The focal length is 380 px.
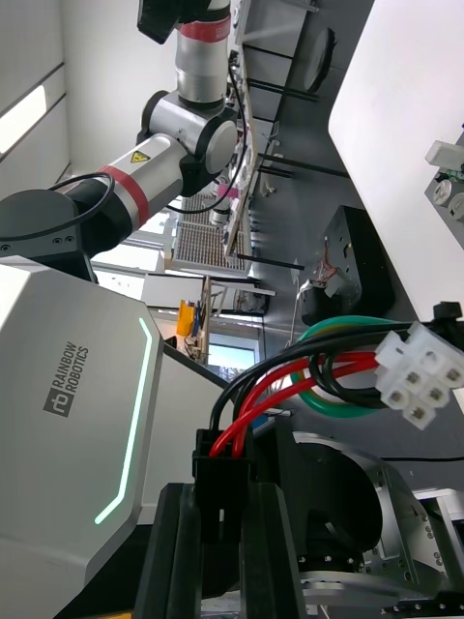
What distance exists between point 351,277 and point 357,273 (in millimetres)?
51

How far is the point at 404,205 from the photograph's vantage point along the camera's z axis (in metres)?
0.592

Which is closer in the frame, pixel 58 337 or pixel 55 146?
pixel 58 337

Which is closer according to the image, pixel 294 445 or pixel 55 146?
pixel 294 445

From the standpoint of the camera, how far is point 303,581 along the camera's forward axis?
1.257ft

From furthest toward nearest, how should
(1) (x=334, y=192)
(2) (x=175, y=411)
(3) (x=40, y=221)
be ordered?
1. (1) (x=334, y=192)
2. (3) (x=40, y=221)
3. (2) (x=175, y=411)

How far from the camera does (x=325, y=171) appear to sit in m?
2.270

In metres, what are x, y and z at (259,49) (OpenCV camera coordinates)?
(0.331, -2.633, 3.795)

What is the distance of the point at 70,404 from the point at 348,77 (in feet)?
3.226

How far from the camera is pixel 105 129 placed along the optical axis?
15.358ft

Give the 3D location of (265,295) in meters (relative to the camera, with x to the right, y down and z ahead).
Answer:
(0.392, -0.154, 3.869)

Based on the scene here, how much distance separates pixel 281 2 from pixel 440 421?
154.32 inches

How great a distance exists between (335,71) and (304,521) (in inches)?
125.22

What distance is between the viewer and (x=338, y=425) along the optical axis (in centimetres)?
211.4

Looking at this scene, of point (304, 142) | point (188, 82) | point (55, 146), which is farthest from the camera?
point (55, 146)

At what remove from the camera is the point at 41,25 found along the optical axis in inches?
142.78

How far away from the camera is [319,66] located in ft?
7.490

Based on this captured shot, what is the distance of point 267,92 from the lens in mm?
4047

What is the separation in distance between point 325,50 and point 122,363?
2583 millimetres

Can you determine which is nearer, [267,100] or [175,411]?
[175,411]

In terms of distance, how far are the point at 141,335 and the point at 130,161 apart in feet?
0.959

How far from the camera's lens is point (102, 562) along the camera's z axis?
0.220 m

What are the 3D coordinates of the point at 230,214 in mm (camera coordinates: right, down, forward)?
(28, -705, 2779)
